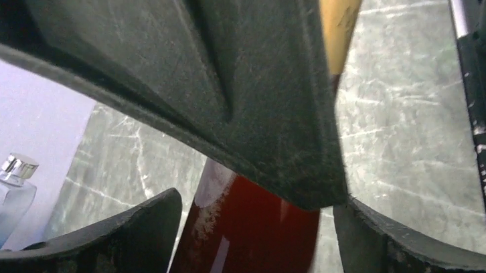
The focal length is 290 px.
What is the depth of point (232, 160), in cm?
6.9
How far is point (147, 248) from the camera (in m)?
0.103
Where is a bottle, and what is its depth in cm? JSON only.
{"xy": [9, 192], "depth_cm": 36.6}
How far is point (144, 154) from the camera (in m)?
0.500
